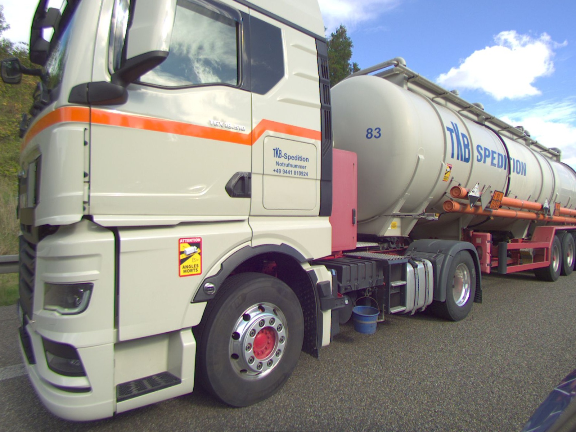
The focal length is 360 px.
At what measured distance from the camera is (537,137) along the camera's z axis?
9.12 meters

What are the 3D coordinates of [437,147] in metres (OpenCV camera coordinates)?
(2.06, -0.92, 4.98)

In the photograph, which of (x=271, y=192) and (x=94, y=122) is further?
(x=271, y=192)

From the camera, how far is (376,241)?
5352mm

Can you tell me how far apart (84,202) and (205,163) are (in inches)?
31.7

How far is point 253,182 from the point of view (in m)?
2.72

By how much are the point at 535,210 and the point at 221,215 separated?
7.70 meters

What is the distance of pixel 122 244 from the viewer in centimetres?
212

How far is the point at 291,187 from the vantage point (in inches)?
119

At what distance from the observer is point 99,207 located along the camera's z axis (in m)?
2.08

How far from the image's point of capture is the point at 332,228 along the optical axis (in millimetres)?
3806

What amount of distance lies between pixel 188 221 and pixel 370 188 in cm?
306

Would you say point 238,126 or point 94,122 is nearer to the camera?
point 94,122

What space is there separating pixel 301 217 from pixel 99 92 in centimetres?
178

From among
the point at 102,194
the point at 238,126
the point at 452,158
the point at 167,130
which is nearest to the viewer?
the point at 102,194

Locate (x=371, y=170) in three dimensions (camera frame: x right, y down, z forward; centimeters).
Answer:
(112, -59, 480)

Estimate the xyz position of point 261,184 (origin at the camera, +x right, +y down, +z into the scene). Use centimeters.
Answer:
(-21, -24, 280)

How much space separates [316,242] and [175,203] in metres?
1.34

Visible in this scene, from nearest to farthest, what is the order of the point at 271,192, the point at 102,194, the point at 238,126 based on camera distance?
the point at 102,194 < the point at 238,126 < the point at 271,192

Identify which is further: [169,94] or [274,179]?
[274,179]

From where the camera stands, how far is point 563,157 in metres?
11.3

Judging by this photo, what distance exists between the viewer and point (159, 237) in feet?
7.39

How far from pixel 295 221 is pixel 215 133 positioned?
39.8 inches
